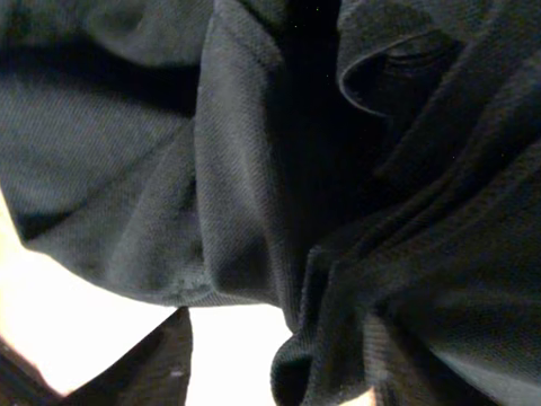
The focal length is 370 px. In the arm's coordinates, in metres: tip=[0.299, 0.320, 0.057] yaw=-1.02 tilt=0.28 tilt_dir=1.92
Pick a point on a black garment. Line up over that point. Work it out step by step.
Black garment: pixel (356, 162)
Spot straight below the gripper: (281, 335)
Error right in the image: about 0.014 m
Error up in the image: about 0.040 m
Image right, in the arm's axes = (cos(yaw), sin(yaw)) = (cos(-1.02), sin(-1.02)) = (0.523, -0.852)
Image up, in the arm's axes = (-sin(yaw), cos(yaw)) = (0.852, 0.523)
Move = error right * image right + error up * image up = 0.014 * (0.523, -0.852) + 0.040 * (0.852, 0.523) = (0.041, 0.009) m
New position = tip + move = (0.299, 0.320) + (0.041, 0.009) = (0.340, 0.329) m
Length of the move = sqrt(0.041^2 + 0.009^2) = 0.042 m
Lined up already (within 0.02 m)? 0.042 >= 0.02, so no
